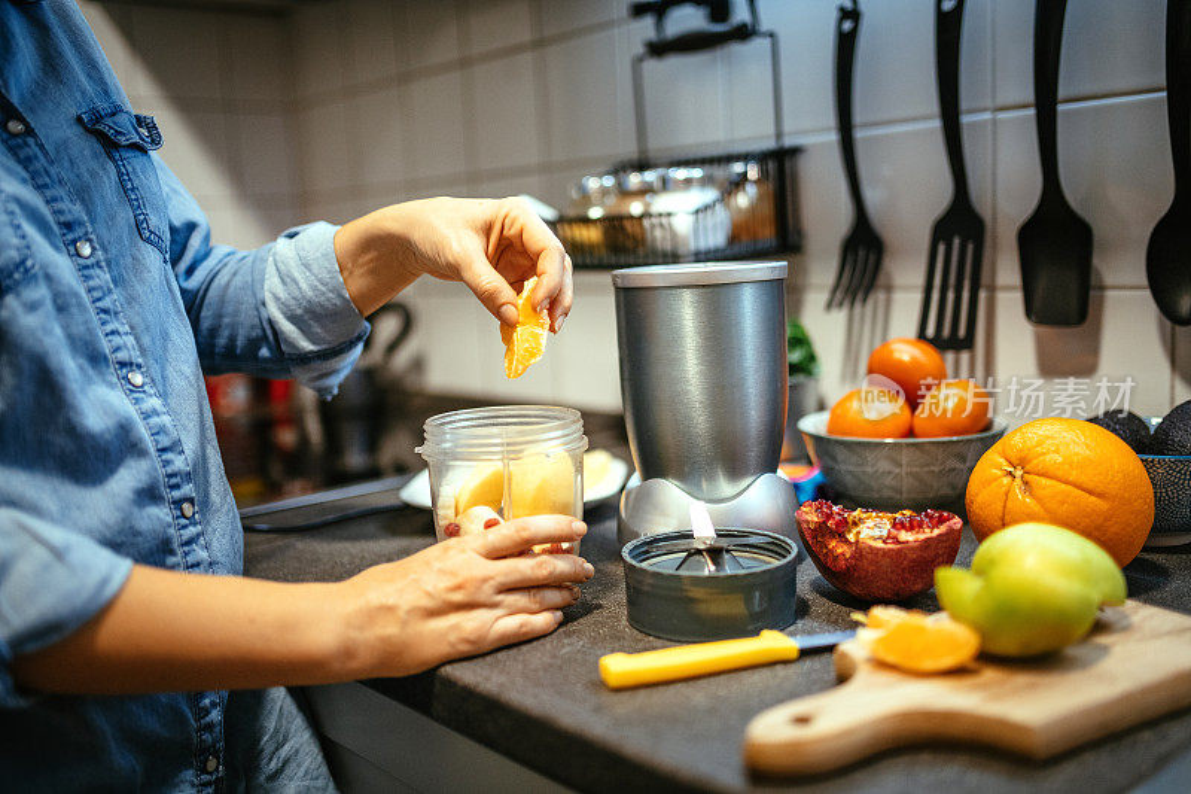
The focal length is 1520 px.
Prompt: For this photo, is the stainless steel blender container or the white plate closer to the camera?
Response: stainless steel blender container

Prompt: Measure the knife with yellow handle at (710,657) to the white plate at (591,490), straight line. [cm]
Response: 36.2

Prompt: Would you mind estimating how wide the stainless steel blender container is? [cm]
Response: 10.8

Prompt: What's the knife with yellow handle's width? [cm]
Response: 1.7

